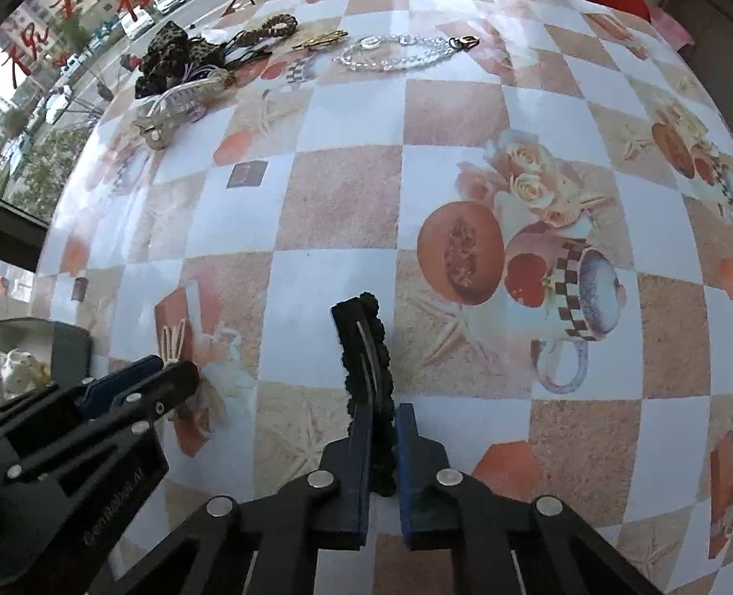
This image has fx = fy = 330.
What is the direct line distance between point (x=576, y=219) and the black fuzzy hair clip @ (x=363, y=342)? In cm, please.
~12.6 centimetres
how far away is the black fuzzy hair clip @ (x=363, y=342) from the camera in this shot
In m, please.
~0.127 metres
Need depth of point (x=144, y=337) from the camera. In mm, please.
~170 millimetres
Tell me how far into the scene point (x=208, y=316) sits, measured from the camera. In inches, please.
~6.5 inches
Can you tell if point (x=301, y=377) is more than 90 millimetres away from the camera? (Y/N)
Y
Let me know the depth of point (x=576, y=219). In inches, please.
~5.6 inches
